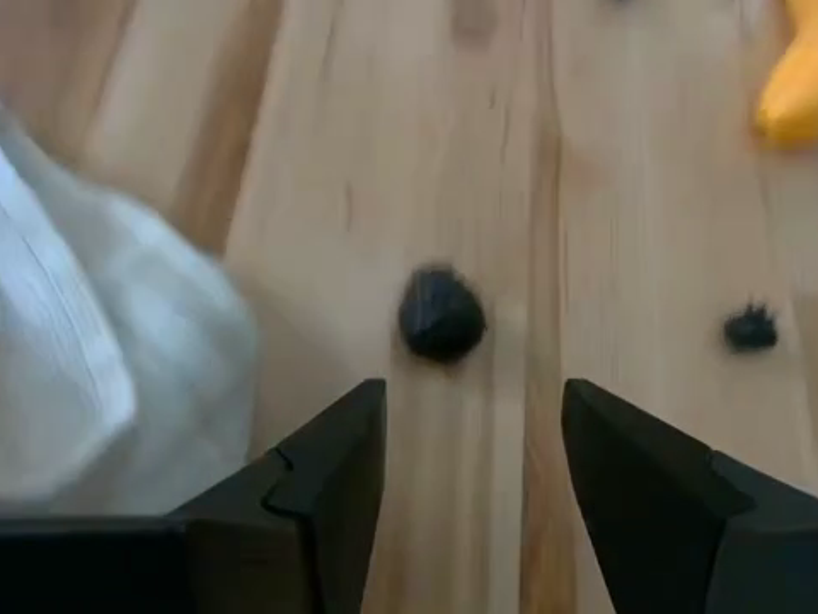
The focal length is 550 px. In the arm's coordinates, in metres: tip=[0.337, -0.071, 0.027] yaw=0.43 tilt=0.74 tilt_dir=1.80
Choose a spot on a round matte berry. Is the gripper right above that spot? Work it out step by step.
Round matte berry: at (443, 316)
Spot straight below the gripper: (442, 441)
Offset right in the image ≈ -0.003 m
Offset up in the image ≈ 0.029 m
Image right, in the arm's axes = (cos(yaw), sin(yaw)) = (cos(0.43), sin(0.43)) = (0.909, 0.417)
Image up, in the arm's axes = (-sin(yaw), cos(yaw)) = (-0.417, 0.909)
Move = offset right * image right + offset up * image up = -0.003 * (0.909, 0.417) + 0.029 * (-0.417, 0.909) = (-0.015, 0.025) m
New position = tip + move = (0.337, -0.071) + (-0.015, 0.025) = (0.322, -0.046) m
Distance to move = sqrt((-0.015)^2 + 0.025^2) = 0.029 m
Lined up (within 0.02 m)? 0.029 >= 0.02, so no
